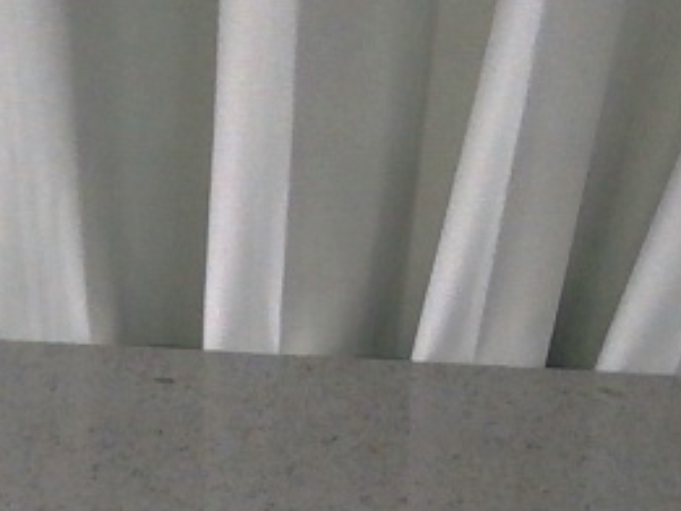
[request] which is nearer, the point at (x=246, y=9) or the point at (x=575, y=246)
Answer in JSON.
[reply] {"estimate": "point at (x=246, y=9)"}
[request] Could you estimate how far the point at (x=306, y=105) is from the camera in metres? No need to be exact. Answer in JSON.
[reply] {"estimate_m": 0.59}
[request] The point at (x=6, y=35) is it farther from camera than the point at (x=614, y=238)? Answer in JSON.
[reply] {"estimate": false}
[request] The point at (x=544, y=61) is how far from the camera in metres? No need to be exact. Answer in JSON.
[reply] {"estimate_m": 0.58}
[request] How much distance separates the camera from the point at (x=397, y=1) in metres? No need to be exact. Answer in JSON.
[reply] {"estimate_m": 0.61}
